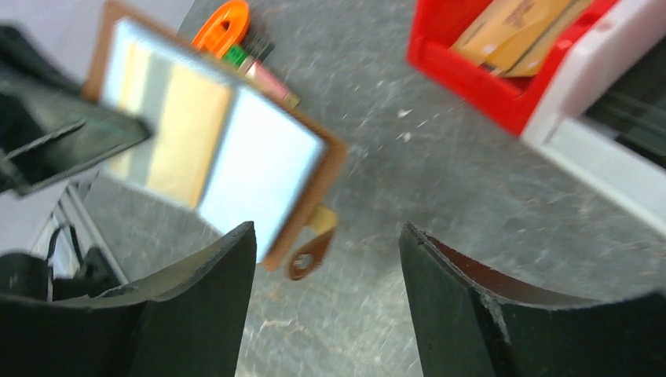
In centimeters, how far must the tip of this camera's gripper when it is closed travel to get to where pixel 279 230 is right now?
6.6

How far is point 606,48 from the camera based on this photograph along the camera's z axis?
181mm

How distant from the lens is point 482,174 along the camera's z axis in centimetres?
26.4

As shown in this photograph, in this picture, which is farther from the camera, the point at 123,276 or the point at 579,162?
the point at 123,276

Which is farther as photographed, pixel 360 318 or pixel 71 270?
pixel 71 270

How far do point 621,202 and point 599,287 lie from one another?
0.056m

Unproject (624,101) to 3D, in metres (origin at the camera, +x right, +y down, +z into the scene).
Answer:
(0.192, -0.057, 0.220)

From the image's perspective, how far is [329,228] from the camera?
202 mm

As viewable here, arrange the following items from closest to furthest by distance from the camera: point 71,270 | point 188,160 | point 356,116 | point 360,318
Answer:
point 188,160, point 360,318, point 356,116, point 71,270

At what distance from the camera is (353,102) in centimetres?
35.0

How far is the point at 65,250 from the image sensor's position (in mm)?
587

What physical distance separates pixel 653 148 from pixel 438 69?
147 mm

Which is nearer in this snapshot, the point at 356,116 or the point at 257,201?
the point at 257,201

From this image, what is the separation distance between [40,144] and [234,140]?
0.115 metres

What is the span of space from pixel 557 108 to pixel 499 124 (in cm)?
4.3

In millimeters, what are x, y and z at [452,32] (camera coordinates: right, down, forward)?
(104, -134, 288)

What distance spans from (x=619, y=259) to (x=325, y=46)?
33.6 centimetres

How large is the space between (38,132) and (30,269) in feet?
0.929

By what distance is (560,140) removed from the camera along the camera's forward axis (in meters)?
0.207

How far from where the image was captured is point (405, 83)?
32.4 cm

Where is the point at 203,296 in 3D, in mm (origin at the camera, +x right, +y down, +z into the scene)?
(-31, 26, 83)

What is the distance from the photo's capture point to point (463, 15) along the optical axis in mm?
284

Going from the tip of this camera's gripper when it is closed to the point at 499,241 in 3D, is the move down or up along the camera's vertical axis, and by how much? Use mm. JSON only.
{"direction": "down", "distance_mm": 21}

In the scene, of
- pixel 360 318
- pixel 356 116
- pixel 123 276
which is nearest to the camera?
pixel 360 318

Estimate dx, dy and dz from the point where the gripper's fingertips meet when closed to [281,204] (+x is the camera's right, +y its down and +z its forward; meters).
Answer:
(-0.028, -0.008, 0.050)

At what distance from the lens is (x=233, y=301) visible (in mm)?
108

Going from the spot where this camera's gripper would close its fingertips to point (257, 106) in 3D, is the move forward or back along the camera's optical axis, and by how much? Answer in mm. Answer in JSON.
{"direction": "forward", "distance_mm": 36}
